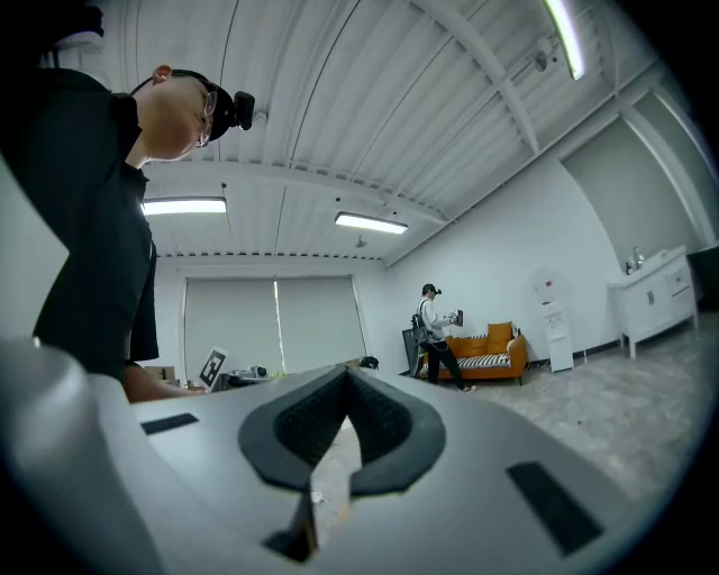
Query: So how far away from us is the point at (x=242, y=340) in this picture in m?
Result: Its depth is about 2.65 m.
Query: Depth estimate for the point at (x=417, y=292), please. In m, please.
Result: Depth: 3.68 m.
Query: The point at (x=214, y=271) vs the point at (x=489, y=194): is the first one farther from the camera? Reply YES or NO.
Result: YES
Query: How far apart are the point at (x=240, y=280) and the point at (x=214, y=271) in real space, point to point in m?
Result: Approximately 0.55 m.
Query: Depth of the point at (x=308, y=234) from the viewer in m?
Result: Maybe 2.76 m.
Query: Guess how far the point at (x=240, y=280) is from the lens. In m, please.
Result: Maybe 3.00 m.
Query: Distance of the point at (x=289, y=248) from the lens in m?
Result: 3.05 m.
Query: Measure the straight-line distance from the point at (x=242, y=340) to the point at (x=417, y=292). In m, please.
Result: approx 3.70 m
